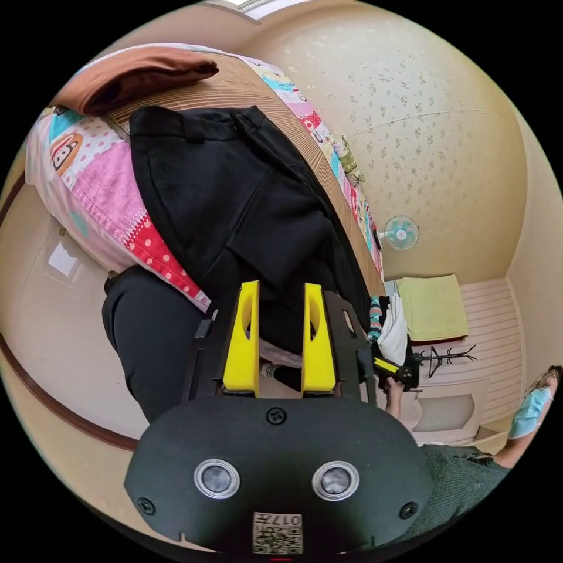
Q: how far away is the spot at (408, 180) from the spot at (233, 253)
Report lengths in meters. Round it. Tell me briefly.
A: Somewhere around 2.0 m.
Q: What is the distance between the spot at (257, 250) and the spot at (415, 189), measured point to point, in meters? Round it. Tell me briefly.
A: Approximately 2.1 m.
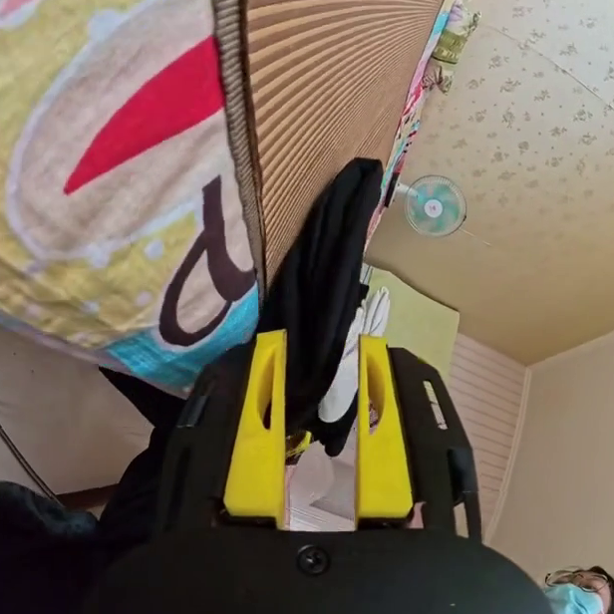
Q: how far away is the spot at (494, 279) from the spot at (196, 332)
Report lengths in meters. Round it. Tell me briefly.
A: Somewhere around 2.7 m.
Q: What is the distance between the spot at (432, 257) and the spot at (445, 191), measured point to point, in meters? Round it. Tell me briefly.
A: Approximately 0.9 m.
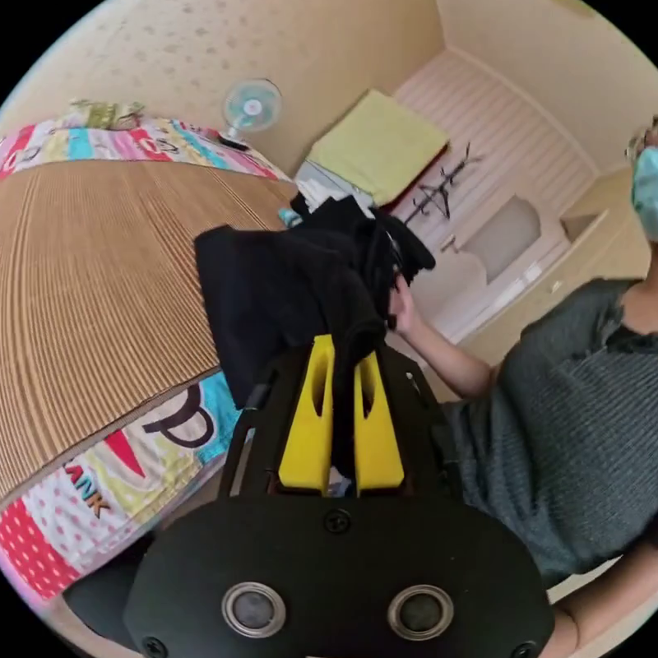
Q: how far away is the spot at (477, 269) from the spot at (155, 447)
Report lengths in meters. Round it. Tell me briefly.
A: Somewhere around 2.9 m.
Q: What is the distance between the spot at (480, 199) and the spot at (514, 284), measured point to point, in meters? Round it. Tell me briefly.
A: Approximately 1.0 m.
